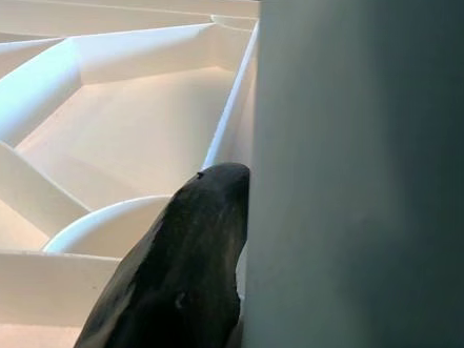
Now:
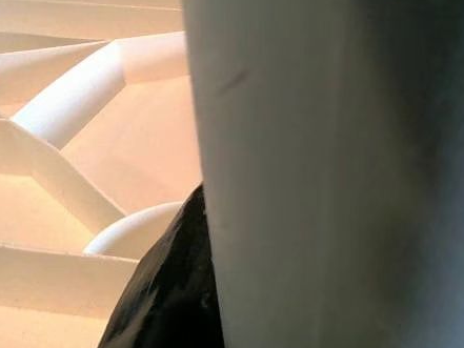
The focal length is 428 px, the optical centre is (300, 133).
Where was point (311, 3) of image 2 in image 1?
out of view
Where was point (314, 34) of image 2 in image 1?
out of view
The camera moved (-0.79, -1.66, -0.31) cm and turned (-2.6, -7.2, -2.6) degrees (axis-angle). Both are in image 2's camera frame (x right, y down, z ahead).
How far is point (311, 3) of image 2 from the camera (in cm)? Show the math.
Match in image 1: out of view, so can't triangulate
Depth ≈ 4.4 cm
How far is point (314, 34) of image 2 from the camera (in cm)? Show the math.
Match in image 1: out of view, so can't triangulate
Depth ≈ 4.5 cm
